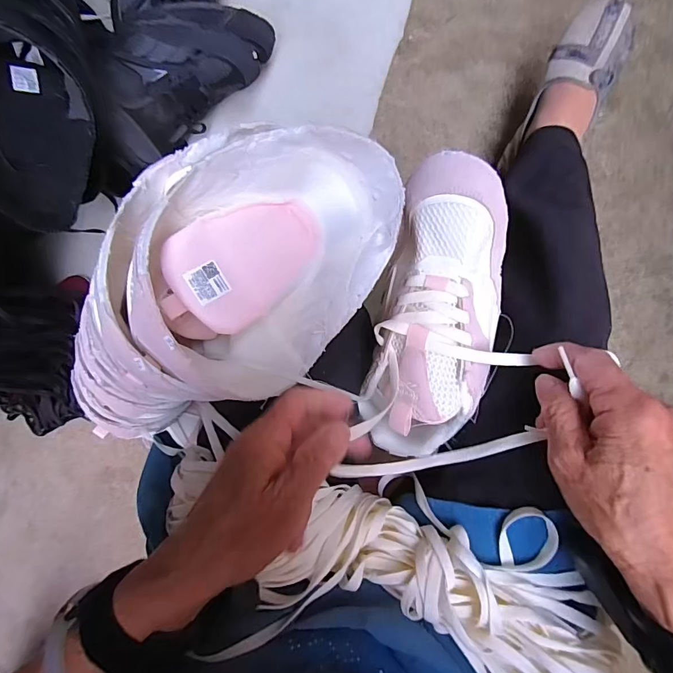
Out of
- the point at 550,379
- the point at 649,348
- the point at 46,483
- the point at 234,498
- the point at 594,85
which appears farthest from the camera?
the point at 46,483

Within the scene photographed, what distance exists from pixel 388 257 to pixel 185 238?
0.468 ft

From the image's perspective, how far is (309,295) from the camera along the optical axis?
31.7 cm

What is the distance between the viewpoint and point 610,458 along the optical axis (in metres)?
0.217

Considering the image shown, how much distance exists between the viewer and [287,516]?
0.706ft

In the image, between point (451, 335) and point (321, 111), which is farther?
point (321, 111)

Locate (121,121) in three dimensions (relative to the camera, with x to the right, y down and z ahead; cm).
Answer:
(-29.8, -29.6, 55.7)

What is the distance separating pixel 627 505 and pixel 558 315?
0.528 ft

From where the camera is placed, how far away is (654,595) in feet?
0.661

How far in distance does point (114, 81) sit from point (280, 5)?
295 millimetres

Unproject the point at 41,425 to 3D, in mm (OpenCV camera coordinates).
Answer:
(-530, 160, 716)

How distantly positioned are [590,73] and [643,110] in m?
0.188

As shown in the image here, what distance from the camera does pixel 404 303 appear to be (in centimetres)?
29.7

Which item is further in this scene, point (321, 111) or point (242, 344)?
point (321, 111)

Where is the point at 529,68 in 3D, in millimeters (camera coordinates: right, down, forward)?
(286, -400, 628)

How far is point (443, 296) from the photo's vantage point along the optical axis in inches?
11.37

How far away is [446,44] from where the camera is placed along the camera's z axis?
2.095 ft

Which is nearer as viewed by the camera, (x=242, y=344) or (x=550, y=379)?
(x=550, y=379)

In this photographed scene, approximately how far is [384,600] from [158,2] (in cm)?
74.1

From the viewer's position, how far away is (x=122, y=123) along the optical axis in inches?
22.00

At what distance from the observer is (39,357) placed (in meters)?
0.639

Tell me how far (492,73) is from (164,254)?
0.605m

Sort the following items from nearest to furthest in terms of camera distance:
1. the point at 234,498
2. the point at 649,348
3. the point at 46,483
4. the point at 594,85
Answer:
1. the point at 234,498
2. the point at 594,85
3. the point at 649,348
4. the point at 46,483
